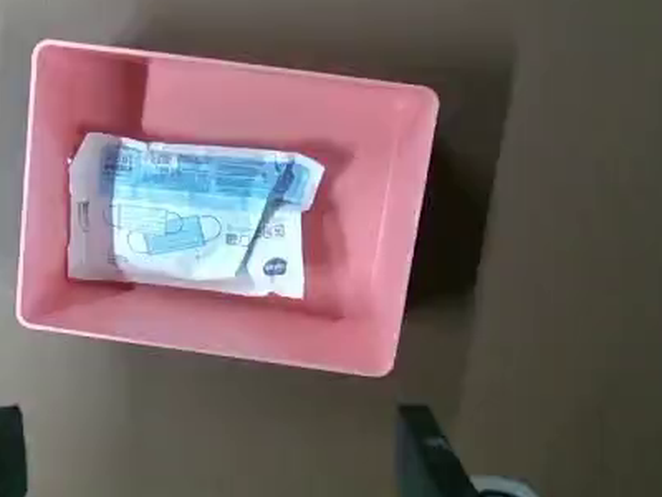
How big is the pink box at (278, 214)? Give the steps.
Actual size ~ 32.4 cm
Endpoints: (25, 181), (415, 233)
Size in the image = sqrt((415 - 25)**2 + (233 - 181)**2) = 393 px
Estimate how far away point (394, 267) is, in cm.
55.4
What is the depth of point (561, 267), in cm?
61.3
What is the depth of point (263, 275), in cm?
59.6
